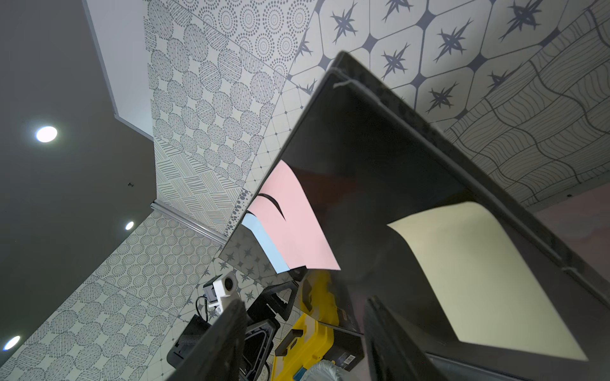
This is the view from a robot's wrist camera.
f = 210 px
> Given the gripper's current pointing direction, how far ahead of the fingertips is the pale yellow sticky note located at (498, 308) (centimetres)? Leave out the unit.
0.8
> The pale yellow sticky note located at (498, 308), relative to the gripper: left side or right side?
right
